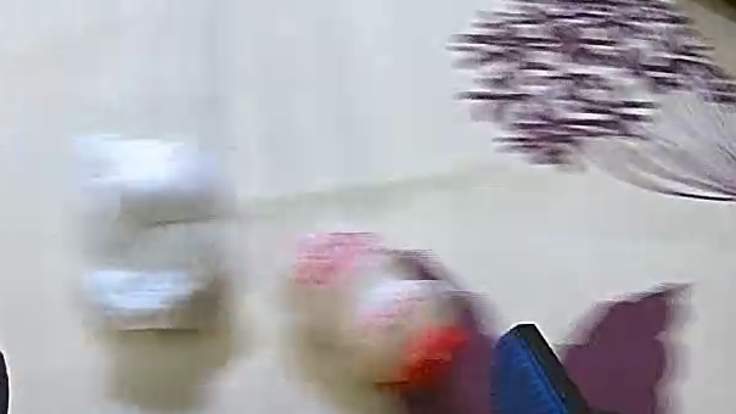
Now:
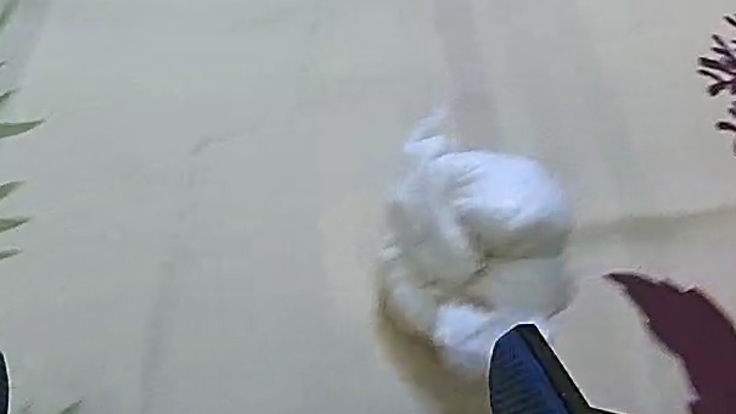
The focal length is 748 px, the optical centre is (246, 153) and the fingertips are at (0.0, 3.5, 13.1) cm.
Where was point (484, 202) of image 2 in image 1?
[119, 179]
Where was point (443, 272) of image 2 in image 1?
[92, 241]
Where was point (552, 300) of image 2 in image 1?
[202, 260]
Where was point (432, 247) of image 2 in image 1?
[90, 221]
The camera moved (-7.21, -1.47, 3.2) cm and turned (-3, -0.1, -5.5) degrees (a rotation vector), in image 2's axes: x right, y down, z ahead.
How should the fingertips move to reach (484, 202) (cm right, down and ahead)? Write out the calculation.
Match in image 1: (119, 179)
Lens distortion: small
Corrected for the turn = (119, 179) rotated by (3, 0.1, 5.5) degrees = (120, 128)
Shift in x = 120 - 484 = -364 px
Pixels from centre = 120 - 246 = -126 px
Depth = (focal length × move right - pixels from centre × move ahead) / shift = (748 × (-7.21) - (-126) × 3.2) / (-364) = (-5393.08 - (-403.2)) / (-364) = -4989.88 / (-364) = 13.7 cm
Right of the camera = (x - centre x) × depth / focal length = (484 - 246) × 13.7 / 748 = 4.4 cm
Down from the camera = (y - centre y) × depth / focal length = (202 - 153) × 13.7 / 748 = 0.9 cm
Offset = (right, down, depth) - fingertips = (4.4, 0.9, 13.7) - (0.0, 3.5, 13.1) = (4.4, -2.6, 0.6) cm
Is that point where the fingertips would close? no
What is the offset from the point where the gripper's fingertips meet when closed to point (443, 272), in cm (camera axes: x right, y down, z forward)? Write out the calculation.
Match in image 1: (92, 241)
Lens distortion: small
Corrected for the turn = (92, 241) rotated by (3, 0.1, 5.5) degrees = (88, 187)
Shift in x = 88 - 443 = -355 px
Pixels from centre = 88 - 246 = -158 px
Depth = (focal length × move right - pixels from centre × move ahead) / shift = (748 × (-7.21) - (-158) × 3.2) / (-355) = (-5393.08 - (-505.6)) / (-355) = -4887.48 / (-355) = 13.8 cm
Right of the camera = (x - centre x) × depth / focal length = (443 - 246) × 13.8 / 748 = 3.6 cm
Down from the camera = (y - centre y) × depth / focal length = (272 - 153) × 13.8 / 748 = 2.2 cm
Offset = (right, down, depth) - fingertips = (3.6, 2.2, 13.8) - (0.0, 3.5, 13.1) = (3.6, -1.3, 0.7) cm
Is that point where the fingertips would close? maybe
